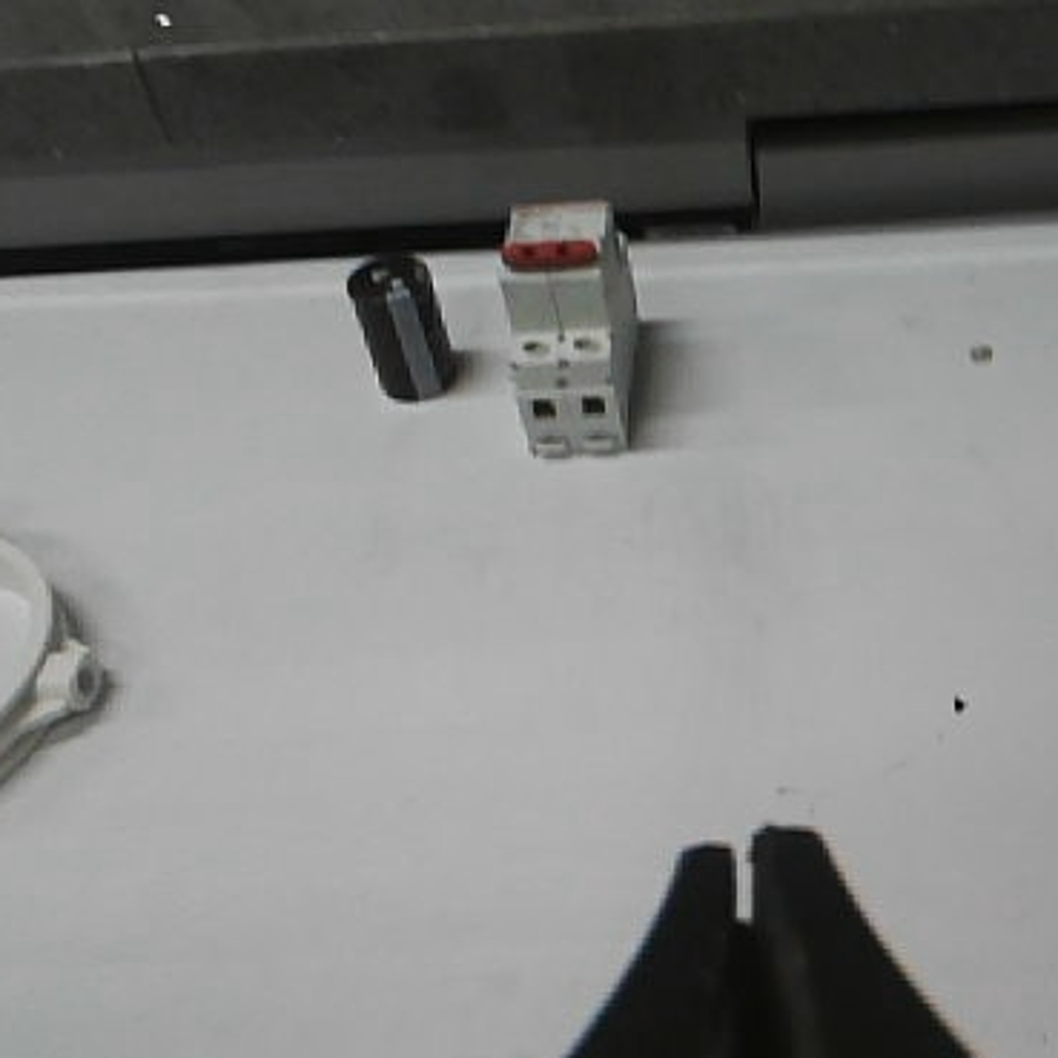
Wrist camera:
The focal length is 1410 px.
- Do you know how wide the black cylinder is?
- 28 mm
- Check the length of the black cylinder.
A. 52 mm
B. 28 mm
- A. 52 mm
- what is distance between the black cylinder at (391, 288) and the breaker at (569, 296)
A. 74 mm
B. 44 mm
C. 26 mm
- A. 74 mm
